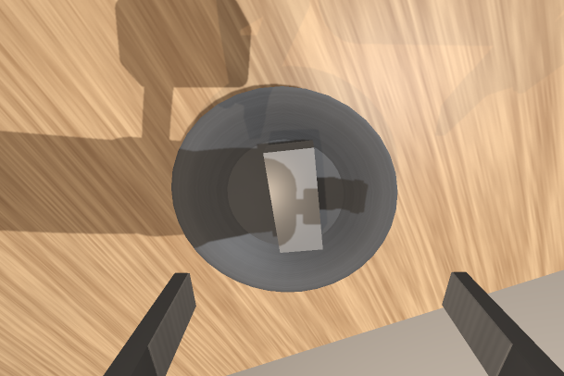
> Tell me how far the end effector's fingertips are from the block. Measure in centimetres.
8.0cm.
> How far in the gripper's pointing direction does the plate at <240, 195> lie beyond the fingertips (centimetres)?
10.3cm.
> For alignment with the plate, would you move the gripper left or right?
Left.
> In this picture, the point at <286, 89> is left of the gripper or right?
Left.
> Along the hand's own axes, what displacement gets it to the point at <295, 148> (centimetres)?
Left: 0.9cm, up: 3.9cm, forward: 8.0cm.
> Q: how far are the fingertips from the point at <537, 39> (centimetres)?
19.4cm.
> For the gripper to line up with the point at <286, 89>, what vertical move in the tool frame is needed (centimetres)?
Up: 7.2cm.
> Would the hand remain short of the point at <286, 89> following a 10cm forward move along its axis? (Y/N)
N.
